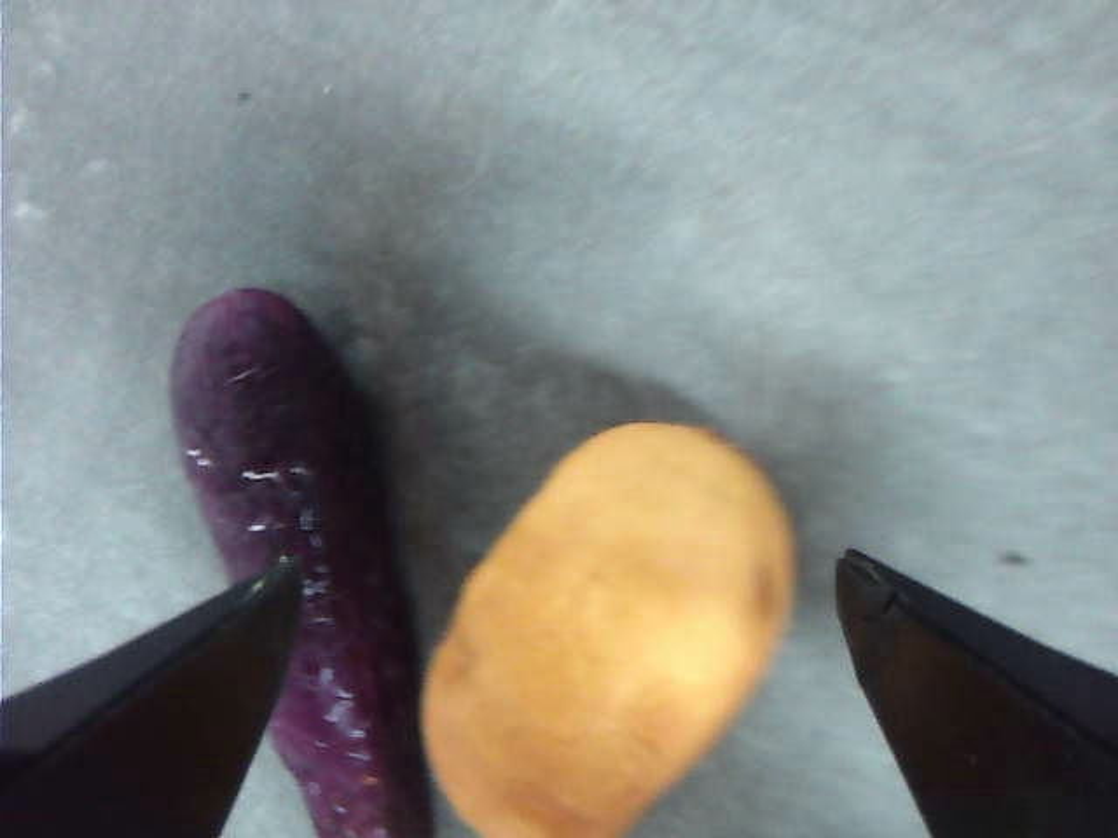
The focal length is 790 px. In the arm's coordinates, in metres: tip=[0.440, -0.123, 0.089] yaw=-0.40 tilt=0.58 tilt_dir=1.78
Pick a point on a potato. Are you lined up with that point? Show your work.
Potato: pixel (612, 631)
Where the gripper would land: (601, 573)
Gap right in the picture ≈ 0.001 m
Gap up in the picture ≈ -0.010 m
Picture right, in the arm's axes = (cos(yaw), sin(yaw)) = (cos(-0.40), sin(-0.40)) = (0.921, -0.389)
Picture up, in the arm's axes = (-sin(yaw), cos(yaw)) = (0.389, 0.921)
Move = gap right · picture right + gap up · picture up = 0.001 · (0.921, -0.389) + (-0.010) · (0.389, 0.921) = (-0.003, -0.010) m
Goal = tip + move = (0.440, -0.123) + (-0.003, -0.010) = (0.437, -0.133) m
Distance to move = √((-0.003)² + (-0.010)²) = 0.010 m
Lined up (within 0.02 m)? 0.010 < 0.02, so yes
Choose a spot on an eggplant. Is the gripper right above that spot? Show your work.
Eggplant: pixel (299, 526)
Where the gripper would land: (601, 573)
Gap right in the picture ≈ -0.085 m
Gap up in the picture ≈ 0.008 m
Picture right, in the arm's axes = (cos(yaw), sin(yaw)) = (cos(-0.40), sin(-0.40)) = (0.921, -0.389)
Picture up, in the arm's axes = (-sin(yaw), cos(yaw)) = (0.389, 0.921)
Move = gap right · picture right + gap up · picture up = -0.085 · (0.921, -0.389) + 0.008 · (0.389, 0.921) = (-0.075, 0.040) m
Goal = tip + move = (0.440, -0.123) + (-0.075, 0.040) = (0.365, -0.083) m
Distance to move = √((-0.075)² + 0.040²) = 0.085 m
Lined up (within 0.02 m)? 0.085 ≥ 0.02, so no
